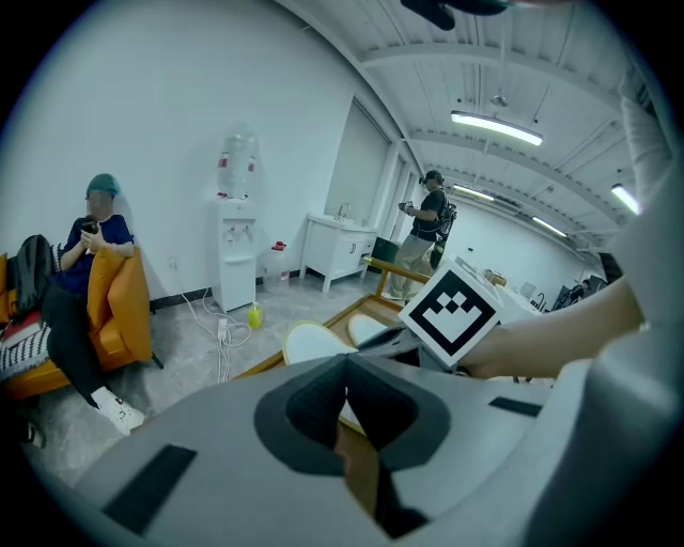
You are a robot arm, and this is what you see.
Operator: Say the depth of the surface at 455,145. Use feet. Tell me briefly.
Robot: The surface at 455,145 sits about 6.8 feet away.
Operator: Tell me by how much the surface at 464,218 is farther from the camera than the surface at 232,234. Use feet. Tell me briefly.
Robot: That's about 10.2 feet.
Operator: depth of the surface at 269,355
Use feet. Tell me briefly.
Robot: It's about 3.0 feet away.
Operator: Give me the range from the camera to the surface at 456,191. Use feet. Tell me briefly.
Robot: It's 13.1 feet away.
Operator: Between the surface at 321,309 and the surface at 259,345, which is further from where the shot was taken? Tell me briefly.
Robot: The surface at 321,309, by depth.
